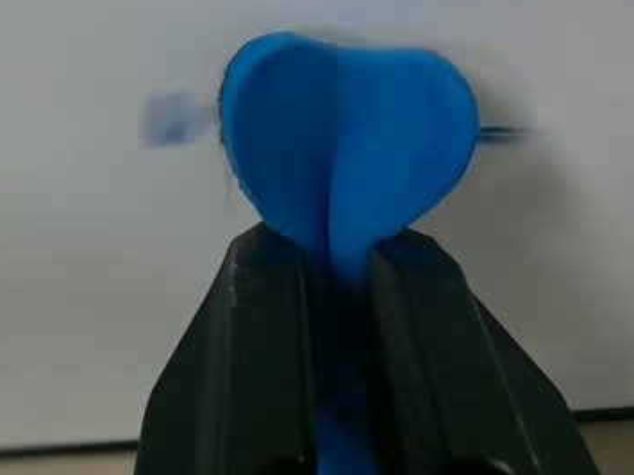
(1) Could you estimate how far the blue eraser at x=347, y=134 is from the camera in mm? Reply in plain English.
Solution: Somewhere near 88 mm.
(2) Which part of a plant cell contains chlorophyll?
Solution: The chloroplasts
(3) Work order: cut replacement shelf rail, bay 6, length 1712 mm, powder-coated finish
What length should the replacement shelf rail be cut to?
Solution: The rail should be cut to 1712 mm.
(4) Estimate the distance from the camera to point x=456, y=354. Answer in mm. Reply in plain English.
Solution: Approximately 72 mm.
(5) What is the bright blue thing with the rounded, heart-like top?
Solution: It is a soft, squeezed piece of blue material, possibly an eraser or a sponge.
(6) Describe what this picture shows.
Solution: A dark gripper pinches a soft blue item over a white surface that has a blurry bluish mark and a short dark line on it.
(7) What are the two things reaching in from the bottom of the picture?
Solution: They are the dark fingers of a gripper.
